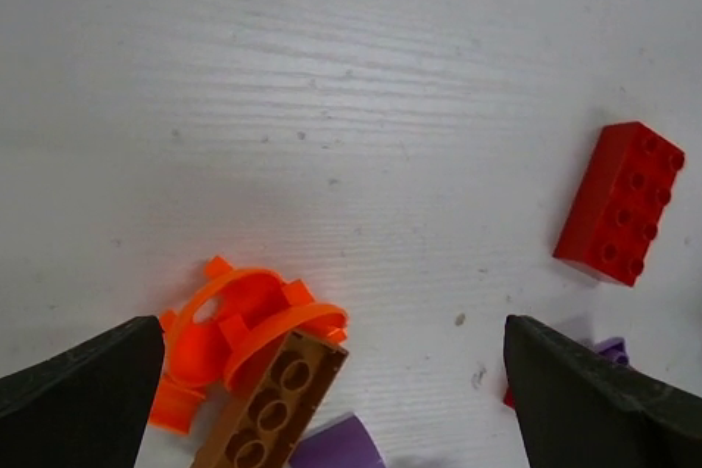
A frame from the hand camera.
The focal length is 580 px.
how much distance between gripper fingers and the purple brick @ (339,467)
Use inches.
Approximately 3.4in.

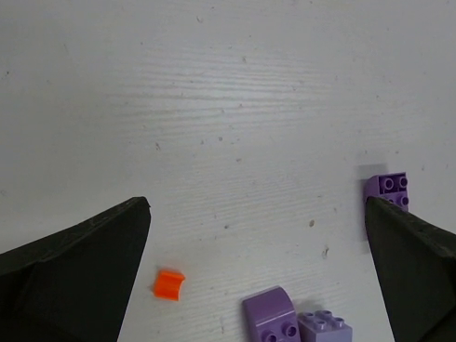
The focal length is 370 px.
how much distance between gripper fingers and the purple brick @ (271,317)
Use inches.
Approximately 5.4in.

